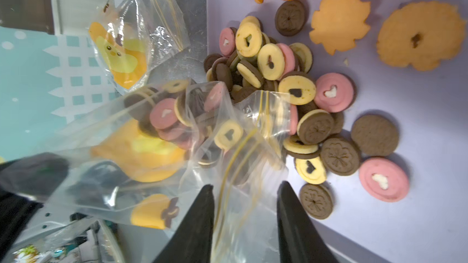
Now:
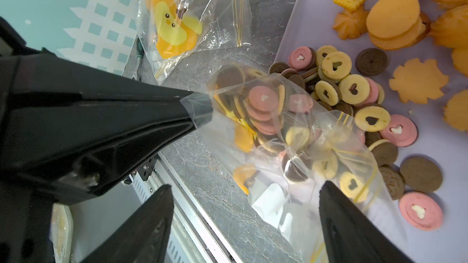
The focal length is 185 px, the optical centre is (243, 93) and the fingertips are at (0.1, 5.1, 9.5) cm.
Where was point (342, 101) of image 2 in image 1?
[265, 79]
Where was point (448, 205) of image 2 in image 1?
[413, 165]
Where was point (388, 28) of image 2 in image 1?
out of view
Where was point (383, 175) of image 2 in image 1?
[332, 148]
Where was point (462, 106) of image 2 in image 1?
[396, 34]
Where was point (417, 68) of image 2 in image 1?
[332, 6]
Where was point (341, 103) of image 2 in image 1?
[265, 81]
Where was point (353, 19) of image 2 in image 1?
out of view
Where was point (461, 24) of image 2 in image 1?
out of view
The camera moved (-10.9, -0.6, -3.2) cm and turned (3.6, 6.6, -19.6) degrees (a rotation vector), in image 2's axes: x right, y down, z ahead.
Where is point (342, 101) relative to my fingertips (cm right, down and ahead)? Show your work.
Same point in image 1: (265, 79)
Lens distortion: small
Corrected for the turn = (265, 79) rotated by (-3.6, -6.6, 19.6) degrees = (245, 95)
Shift in x = 245 - 342 = -97 px
Pixels from centre = 245 - 243 = 2 px
Depth = (focal length * move right - pixels from centre * move ahead) / shift = (185 * (-10.9) - 2 * (-3.2)) / (-97) = (-2016.5 - (-6.4)) / (-97) = -2010.1 / (-97) = 20.7 cm
Right of the camera = (x - centre x) * depth / focal length = (342 - 243) * 20.7 / 185 = 11.1 cm
Down from the camera = (y - centre y) * depth / focal length = (101 - 93) * 20.7 / 185 = 0.9 cm
From the fingertips = (right, down, depth) - fingertips = (11.1, 0.9, 20.7) - (0.1, 5.1, 9.5) = (11.0, -4.2, 11.2) cm
Between the fingers? no
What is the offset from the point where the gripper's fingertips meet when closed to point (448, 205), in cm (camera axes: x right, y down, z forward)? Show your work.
Same point in image 1: (413, 165)
Lens distortion: small
Corrected for the turn = (413, 165) rotated by (-3.6, -6.6, 19.6) degrees = (350, 219)
Shift in x = 350 - 448 = -98 px
Pixels from centre = 350 - 243 = 107 px
Depth = (focal length * move right - pixels from centre * move ahead) / shift = (185 * (-10.9) - 107 * (-3.2)) / (-98) = (-2016.5 - (-342.4)) / (-98) = -1674.1 / (-98) = 17.1 cm
Right of the camera ~ 19.0 cm
Down from the camera ~ 9.7 cm
From the fingertips = (right, down, depth) - fingertips = (19.0, 9.7, 17.1) - (0.1, 5.1, 9.5) = (18.9, 4.6, 7.6) cm
Between the fingers? no
